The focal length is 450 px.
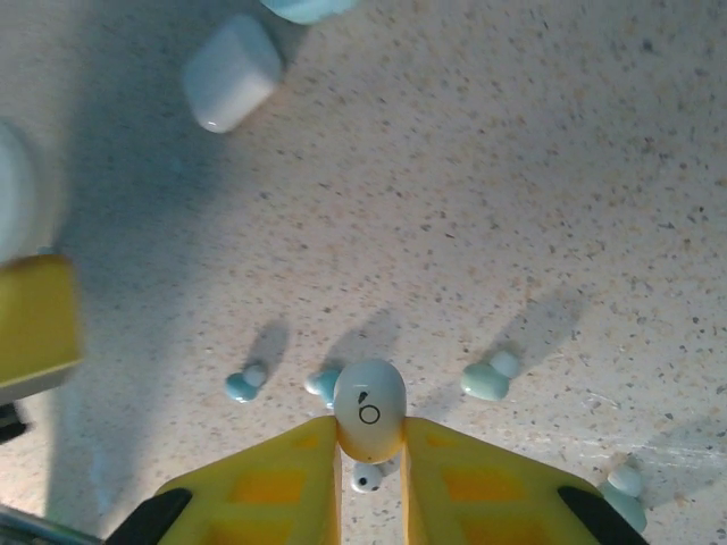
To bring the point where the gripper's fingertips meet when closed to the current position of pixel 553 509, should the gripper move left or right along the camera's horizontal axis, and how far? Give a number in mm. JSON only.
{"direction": "right", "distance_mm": 23}

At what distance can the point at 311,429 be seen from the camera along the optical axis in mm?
84

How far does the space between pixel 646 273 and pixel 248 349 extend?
21.1 centimetres

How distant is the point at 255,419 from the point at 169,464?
94 millimetres

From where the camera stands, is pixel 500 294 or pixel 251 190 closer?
pixel 500 294

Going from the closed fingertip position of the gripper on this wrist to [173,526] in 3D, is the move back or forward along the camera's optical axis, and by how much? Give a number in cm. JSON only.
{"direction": "back", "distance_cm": 3.8}

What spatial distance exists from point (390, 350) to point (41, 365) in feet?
0.489

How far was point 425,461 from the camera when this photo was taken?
7.1 centimetres

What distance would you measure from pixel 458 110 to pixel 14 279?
175mm

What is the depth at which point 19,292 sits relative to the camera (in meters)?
0.108

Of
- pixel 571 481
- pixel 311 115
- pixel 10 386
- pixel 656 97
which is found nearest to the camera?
pixel 571 481

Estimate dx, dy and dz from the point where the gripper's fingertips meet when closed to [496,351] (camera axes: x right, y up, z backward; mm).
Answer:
(59, 0, -111)

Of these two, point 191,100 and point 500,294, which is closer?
point 500,294

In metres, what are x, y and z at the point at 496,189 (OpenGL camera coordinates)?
(0.058, 0.039, -0.196)

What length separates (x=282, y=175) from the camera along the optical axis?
9.65 inches

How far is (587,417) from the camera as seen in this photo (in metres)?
0.190

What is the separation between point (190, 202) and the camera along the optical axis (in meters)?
0.278

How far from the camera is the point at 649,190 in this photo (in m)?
0.171

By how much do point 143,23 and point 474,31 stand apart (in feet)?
0.701

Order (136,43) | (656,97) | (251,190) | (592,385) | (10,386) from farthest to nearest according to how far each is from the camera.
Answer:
1. (136,43)
2. (251,190)
3. (592,385)
4. (656,97)
5. (10,386)

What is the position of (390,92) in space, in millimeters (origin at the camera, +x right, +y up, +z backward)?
(12, 89, -213)

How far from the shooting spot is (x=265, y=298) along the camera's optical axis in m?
0.259

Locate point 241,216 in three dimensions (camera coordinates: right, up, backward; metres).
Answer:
(-0.073, 0.036, -0.261)

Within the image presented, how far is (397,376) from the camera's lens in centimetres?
8.9

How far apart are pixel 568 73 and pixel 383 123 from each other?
83 mm

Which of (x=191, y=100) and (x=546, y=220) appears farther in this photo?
(x=191, y=100)

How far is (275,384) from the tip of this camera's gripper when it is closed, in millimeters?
181
